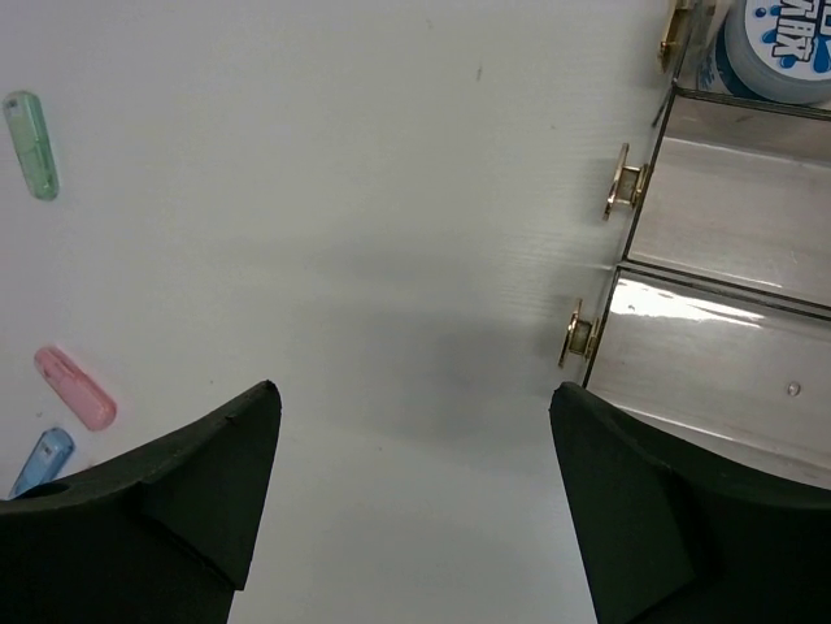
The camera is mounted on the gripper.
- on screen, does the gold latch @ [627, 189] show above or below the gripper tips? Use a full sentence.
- The gold latch @ [627, 189] appears above the gripper tips in the photo.
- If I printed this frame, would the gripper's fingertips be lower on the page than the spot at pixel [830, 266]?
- Yes.
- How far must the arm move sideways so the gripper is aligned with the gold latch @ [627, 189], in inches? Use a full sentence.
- The lateral move that lines the hand up with the gold latch @ [627, 189] is 4.2 in right.
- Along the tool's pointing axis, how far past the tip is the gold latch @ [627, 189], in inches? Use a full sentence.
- Along the tool axis, the gold latch @ [627, 189] sits beyond the tool tip by 5.4 in.
